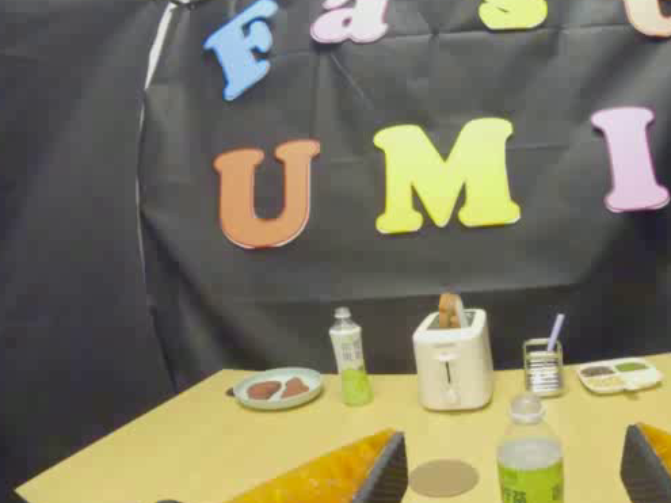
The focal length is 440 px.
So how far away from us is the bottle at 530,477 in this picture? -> The photo places the bottle at 530,477 at a depth of 298 millimeters.
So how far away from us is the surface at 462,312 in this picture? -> The photo places the surface at 462,312 at a depth of 788 millimeters.
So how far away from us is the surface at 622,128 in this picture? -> The photo places the surface at 622,128 at a depth of 833 millimeters.
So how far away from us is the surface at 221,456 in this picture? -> The photo places the surface at 221,456 at a depth of 634 millimeters.
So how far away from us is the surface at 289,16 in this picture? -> The photo places the surface at 289,16 at a depth of 1174 millimeters.
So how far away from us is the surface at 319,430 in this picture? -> The photo places the surface at 319,430 at a depth of 711 millimeters.
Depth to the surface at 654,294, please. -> The z-distance from the camera to the surface at 654,294 is 802 millimeters.
